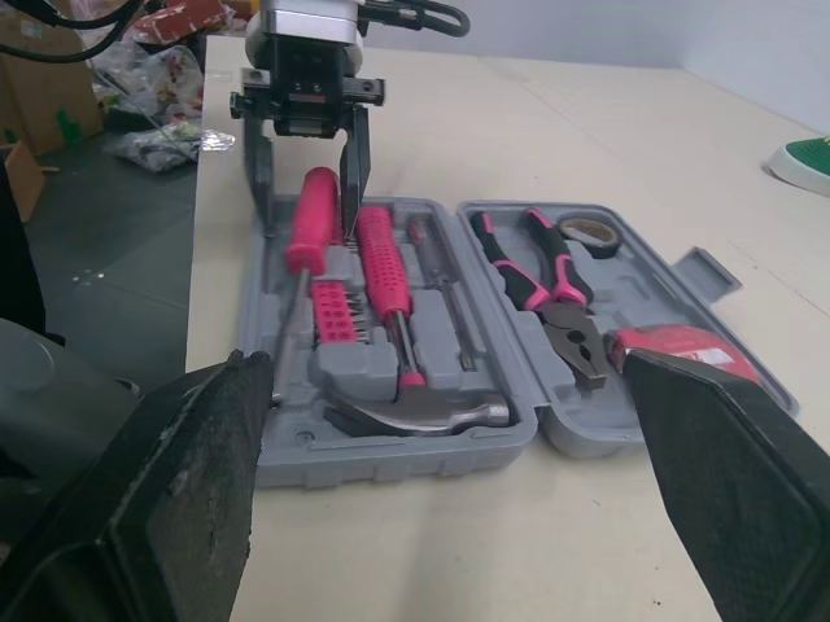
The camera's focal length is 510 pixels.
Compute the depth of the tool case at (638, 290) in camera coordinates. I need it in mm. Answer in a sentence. The tool case at (638, 290) has a depth from the camera of 299 millimeters.
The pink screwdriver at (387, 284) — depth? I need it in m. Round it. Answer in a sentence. The pink screwdriver at (387, 284) lies at roughly 0.26 meters from the camera.
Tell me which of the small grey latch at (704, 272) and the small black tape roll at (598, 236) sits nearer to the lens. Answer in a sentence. Between the small grey latch at (704, 272) and the small black tape roll at (598, 236), the one closer to the camera is the small grey latch.
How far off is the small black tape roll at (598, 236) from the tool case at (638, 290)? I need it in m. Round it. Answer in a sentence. The estimated distance from the small black tape roll at (598, 236) to the tool case at (638, 290) is 0.06 meters.
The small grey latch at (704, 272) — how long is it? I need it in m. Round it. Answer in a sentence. The object referred to as the small grey latch at (704, 272) is roughly 0.03 meters long.
